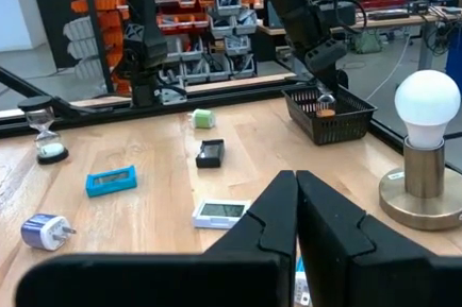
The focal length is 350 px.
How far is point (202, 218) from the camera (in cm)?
37.9
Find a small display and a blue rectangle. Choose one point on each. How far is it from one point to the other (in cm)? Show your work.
Small display: at (214, 209), depth ≈ 39.2 cm
Blue rectangle: at (108, 182), depth ≈ 45.7 cm
Offset in the image plane ≈ 15.2 cm
Depth offset = 45.7 - 39.2 = 6.5 cm
Distance = √(offset in the image plane² + depth offset²) = √(15.2² + 6.5²) = 16.5 cm
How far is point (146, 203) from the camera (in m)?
0.431
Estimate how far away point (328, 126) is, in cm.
53.1
